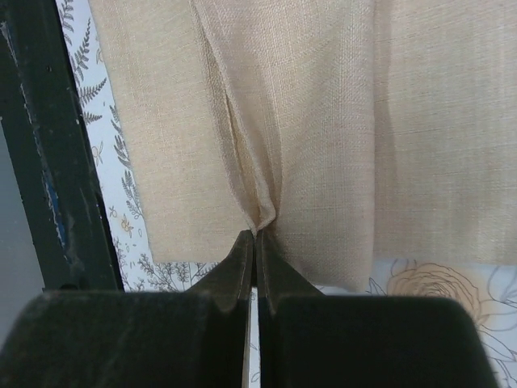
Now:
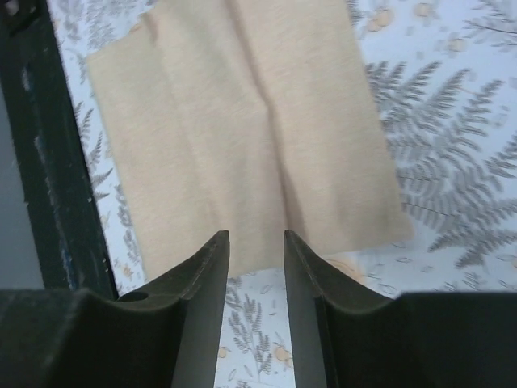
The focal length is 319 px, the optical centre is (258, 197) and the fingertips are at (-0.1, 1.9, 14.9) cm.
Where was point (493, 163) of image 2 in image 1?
out of view
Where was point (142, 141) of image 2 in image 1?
[148, 39]
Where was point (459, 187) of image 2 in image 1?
out of view
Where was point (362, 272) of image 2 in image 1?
[493, 295]
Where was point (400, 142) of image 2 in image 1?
out of view
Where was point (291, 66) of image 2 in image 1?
out of view
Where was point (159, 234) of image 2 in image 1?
[168, 184]
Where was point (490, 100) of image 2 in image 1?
out of view
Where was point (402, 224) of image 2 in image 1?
out of view
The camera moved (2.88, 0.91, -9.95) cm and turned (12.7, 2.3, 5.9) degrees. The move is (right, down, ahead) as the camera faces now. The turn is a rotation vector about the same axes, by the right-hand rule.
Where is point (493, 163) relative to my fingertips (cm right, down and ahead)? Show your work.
In image 1: out of view, so can't triangulate
Depth by eye ~ 19.6 cm
Right of the camera ~ 14.6 cm
Down from the camera ~ -2.1 cm
From the fingertips = (right, down, depth) - fingertips = (14.6, -2.1, 19.6) - (-0.1, 1.9, 14.9) = (14.7, -4.0, 4.7) cm
If I closed now, would that point be between the fingertips? no
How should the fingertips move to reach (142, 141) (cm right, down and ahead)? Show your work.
In image 1: (148, 39)
Lens distortion: small
With the camera's turn undone = (148, 39) rotated by (-12.7, -2.3, -5.9) degrees = (131, 129)
Shift in y = 129 - 141 = -12 px
Pixels from centre = 129 - 197 = -68 px
Depth = (focal length * move down - pixels from centre * move ahead) / shift = (319 * 0.91 - (-68) * (-9.95)) / (-12) = (290.29 - 676.6) / (-12) = -386.31 / (-12) = 32.2 cm
Right of the camera = (x - centre x) * depth / focal length = (142 - 258) * 32.2 / 319 = -11.7 cm
Down from the camera = (y - centre y) * depth / focal length = (141 - 197) * 32.2 / 319 = -5.7 cm
From the fingertips = (right, down, depth) - fingertips = (-11.7, -5.7, 32.2) - (-0.1, 1.9, 14.9) = (-11.6, -7.6, 17.3) cm
If I closed now, would that point be between the fingertips? no
